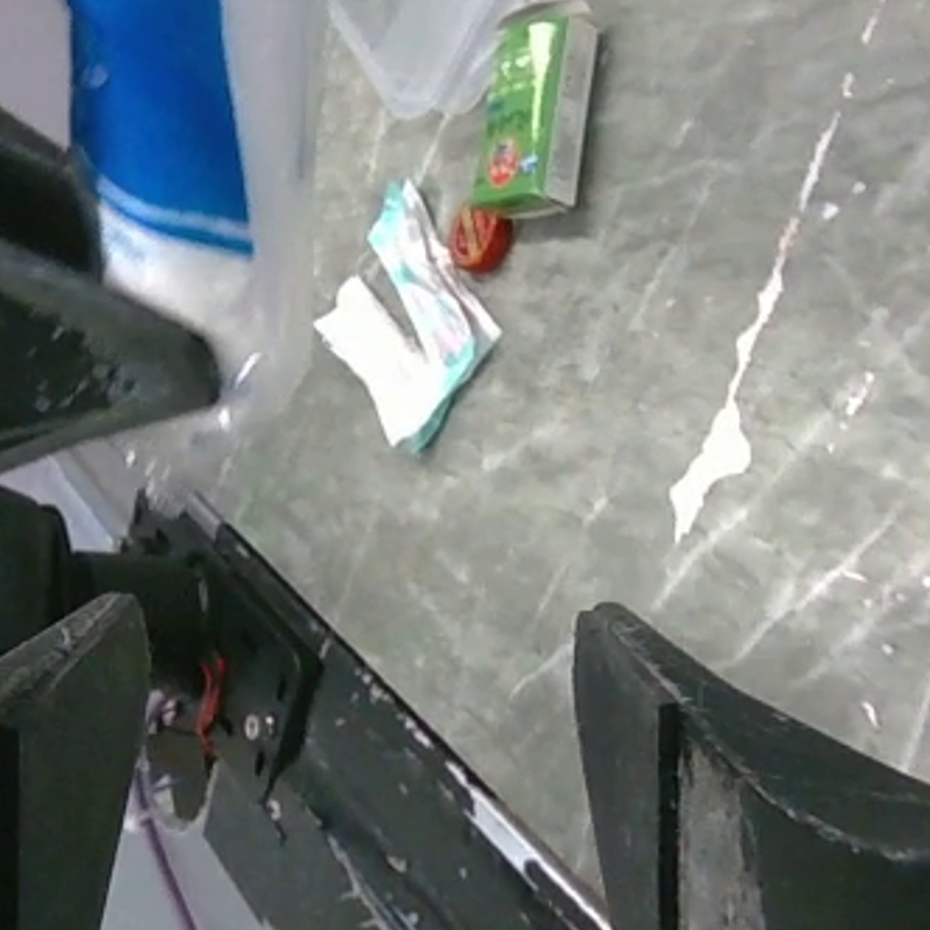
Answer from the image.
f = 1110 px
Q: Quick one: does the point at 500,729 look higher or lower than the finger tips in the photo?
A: The point at 500,729 is lower in the photo.
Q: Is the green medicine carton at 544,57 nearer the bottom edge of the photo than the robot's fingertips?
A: No.
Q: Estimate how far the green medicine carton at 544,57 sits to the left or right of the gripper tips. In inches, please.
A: Compared with the fingertips, the green medicine carton at 544,57 sits off to the side by 1.8in right.
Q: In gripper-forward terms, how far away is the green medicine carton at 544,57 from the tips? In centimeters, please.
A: The along-axis distance from the fingertips to the green medicine carton at 544,57 works out to 23.2cm.
